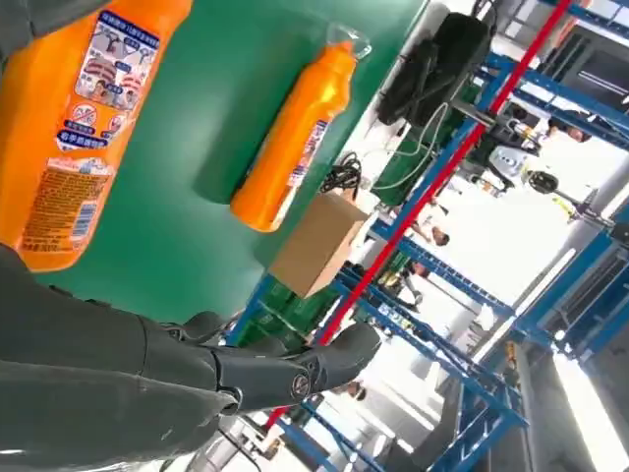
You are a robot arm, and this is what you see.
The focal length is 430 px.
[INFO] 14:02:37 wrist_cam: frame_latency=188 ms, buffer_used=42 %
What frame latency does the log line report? 188 ms
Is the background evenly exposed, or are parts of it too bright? Parts are too bright and washed out.
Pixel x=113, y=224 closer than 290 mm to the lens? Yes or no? No.
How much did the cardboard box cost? I can't tell its price from a photo.
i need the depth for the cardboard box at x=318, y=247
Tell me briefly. Estimated at 988 mm.
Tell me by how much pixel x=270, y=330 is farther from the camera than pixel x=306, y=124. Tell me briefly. Pixel x=270, y=330 is farther by 2436 mm.
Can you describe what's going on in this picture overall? A dark gripper reaches over a green surface where orange plastic bottles with printed labels are lying. Beyond the surface are a cardboard box, some cables and a black bag-like item. The background is a bright indoor workspace with blue metal frames, other equipment and several people.
